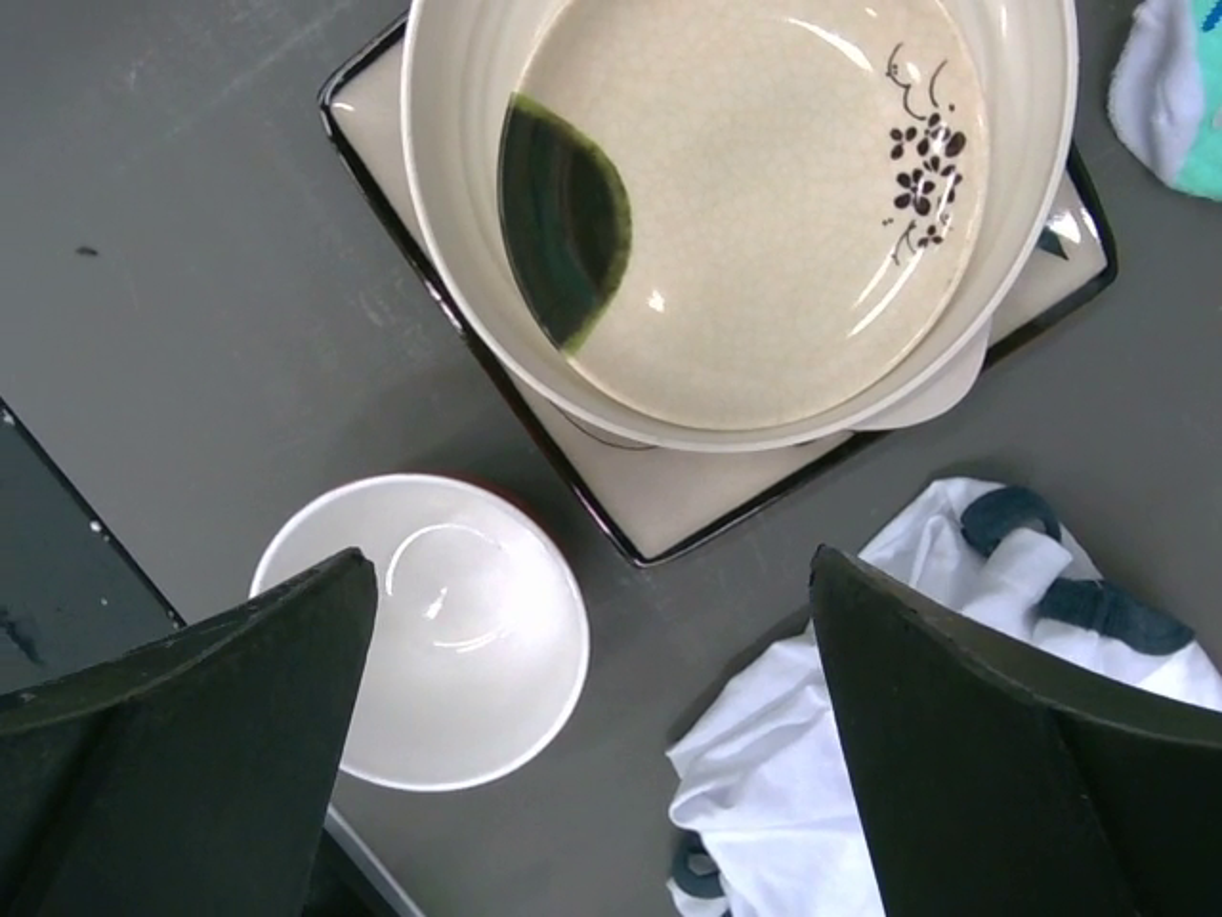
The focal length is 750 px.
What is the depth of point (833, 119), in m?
0.235
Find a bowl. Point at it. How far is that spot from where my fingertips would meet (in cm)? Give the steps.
Where the fingertips would meet: at (592, 566), depth ≈ 14.9 cm
Bowl: at (472, 679), depth ≈ 30.0 cm
Forward = object depth − fingertip depth = 30.0 − 14.9 = 15.1 cm
Right of the fingertips ≈ -5.2 cm
Down from the fingertips ≈ 6.6 cm
Straight-line distance = √(forward² + right² + down²) = √(15.1² + (-5.2)² + 6.6²) = 17.3 cm
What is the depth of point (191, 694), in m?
0.082
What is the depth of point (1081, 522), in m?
0.305
